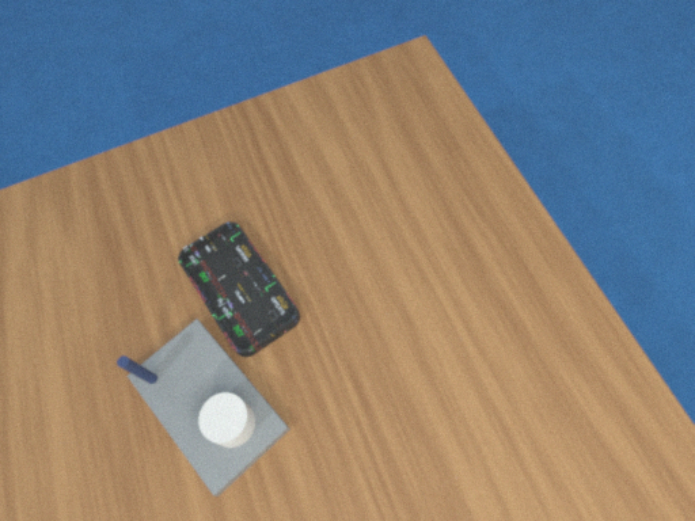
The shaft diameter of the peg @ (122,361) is 0.7 cm.
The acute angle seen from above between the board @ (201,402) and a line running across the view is 48 deg.
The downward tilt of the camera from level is 64 deg.
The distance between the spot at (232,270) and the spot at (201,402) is 10.1 cm.
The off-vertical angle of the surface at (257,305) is 90 deg.
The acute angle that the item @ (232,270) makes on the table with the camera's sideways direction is 55 deg.
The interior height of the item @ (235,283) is 1.0 cm.
